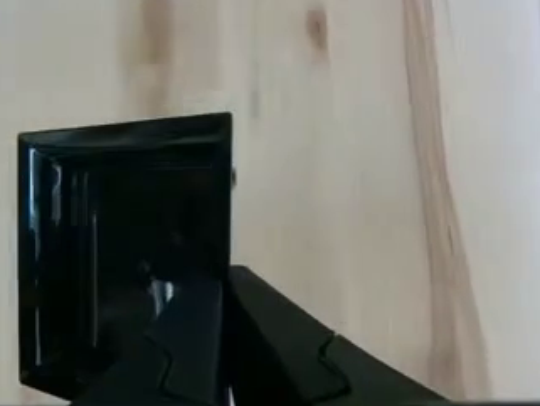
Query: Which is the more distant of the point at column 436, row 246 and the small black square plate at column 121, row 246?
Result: point at column 436, row 246
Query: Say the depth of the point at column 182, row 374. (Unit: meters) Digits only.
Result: 0.063
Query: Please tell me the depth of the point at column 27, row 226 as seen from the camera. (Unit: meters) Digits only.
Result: 0.129
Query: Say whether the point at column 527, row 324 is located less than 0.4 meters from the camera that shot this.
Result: yep
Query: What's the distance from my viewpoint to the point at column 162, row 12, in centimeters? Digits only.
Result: 22.5
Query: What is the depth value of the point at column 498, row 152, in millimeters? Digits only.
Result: 238
